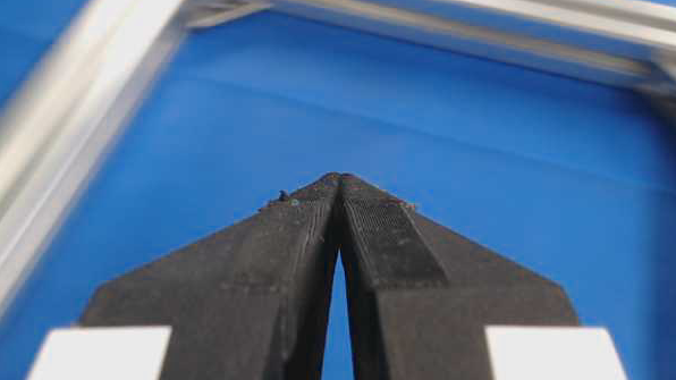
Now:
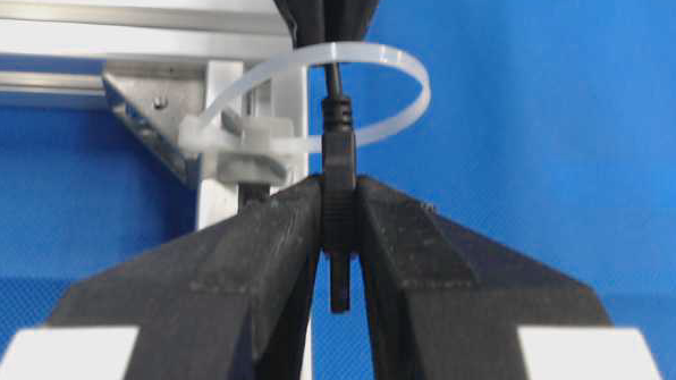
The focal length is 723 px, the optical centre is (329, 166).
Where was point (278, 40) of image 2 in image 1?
out of view
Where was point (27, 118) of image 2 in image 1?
[558, 77]
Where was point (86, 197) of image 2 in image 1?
[605, 128]
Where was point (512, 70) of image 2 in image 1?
out of view
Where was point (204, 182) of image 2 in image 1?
out of view
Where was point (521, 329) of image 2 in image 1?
on the gripper
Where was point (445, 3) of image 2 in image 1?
out of view
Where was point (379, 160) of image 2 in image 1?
out of view
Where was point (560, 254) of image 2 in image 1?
out of view
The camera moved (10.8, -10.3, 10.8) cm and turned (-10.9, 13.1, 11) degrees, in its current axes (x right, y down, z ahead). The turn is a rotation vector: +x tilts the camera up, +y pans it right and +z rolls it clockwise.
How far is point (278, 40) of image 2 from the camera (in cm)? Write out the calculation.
In image 1: out of view, so can't triangulate
Depth ≈ 21.8 cm
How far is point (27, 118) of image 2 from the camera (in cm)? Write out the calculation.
In image 1: (558, 77)
Lens distortion: small
With the camera's turn undone = (558, 77) rotated by (10.9, -13.1, -11) degrees = (358, -88)
Disparity in x = 358 - 27 = 331 px
Pixels from centre = 358 - 329 = 29 px
Depth = (focal length × move right - pixels from centre × move ahead) / disparity = (723 × 10.8 - 29 × 10.8) / 331 = (7808.4 - 313.2) / 331 = 7495.2 / 331 = 22.6 cm
